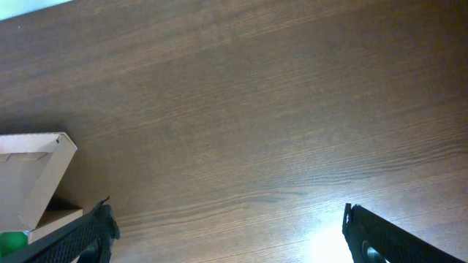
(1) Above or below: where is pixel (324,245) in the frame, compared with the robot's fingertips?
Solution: below
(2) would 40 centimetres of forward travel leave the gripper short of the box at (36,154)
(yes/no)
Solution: no
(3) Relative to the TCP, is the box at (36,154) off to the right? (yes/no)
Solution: no
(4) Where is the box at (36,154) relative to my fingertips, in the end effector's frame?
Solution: left 32.8 centimetres / down 12.8 centimetres / forward 26.7 centimetres
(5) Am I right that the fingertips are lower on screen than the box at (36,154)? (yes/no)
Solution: yes
